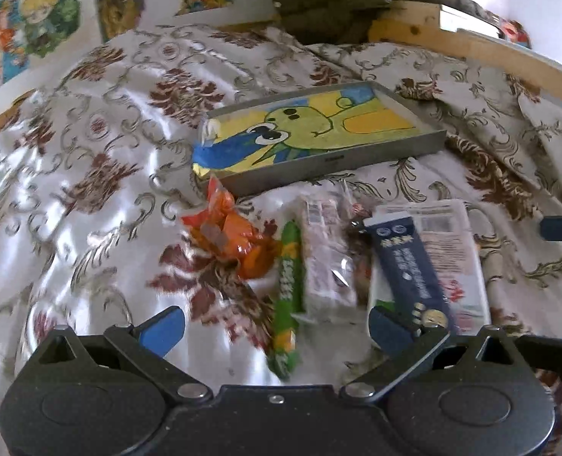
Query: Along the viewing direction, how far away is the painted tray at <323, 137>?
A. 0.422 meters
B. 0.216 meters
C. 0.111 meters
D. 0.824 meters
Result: A. 0.422 meters
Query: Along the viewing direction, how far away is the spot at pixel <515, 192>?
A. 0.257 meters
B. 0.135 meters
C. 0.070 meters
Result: A. 0.257 meters
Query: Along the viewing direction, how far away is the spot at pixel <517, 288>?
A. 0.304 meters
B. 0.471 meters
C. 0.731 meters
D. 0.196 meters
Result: D. 0.196 meters
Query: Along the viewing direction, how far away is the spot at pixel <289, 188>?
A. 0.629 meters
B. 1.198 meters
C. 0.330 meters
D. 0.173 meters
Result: C. 0.330 meters
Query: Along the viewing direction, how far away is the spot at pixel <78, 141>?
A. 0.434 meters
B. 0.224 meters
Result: A. 0.434 meters
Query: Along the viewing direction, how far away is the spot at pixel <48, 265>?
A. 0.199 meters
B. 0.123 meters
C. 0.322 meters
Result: A. 0.199 meters
